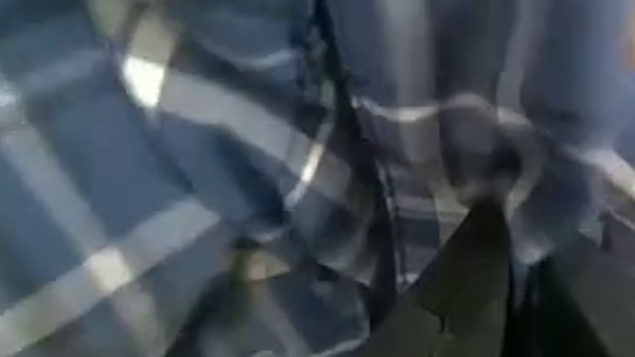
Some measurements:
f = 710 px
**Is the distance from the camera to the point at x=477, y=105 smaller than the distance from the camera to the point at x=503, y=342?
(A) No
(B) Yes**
(A)

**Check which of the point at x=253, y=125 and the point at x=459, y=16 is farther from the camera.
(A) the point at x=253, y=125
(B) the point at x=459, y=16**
(A)

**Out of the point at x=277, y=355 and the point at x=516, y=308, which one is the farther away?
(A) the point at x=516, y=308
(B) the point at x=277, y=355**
(B)

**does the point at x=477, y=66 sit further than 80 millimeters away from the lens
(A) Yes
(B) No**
(A)

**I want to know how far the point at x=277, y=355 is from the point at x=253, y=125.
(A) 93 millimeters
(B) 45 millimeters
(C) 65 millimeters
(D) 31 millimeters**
(C)

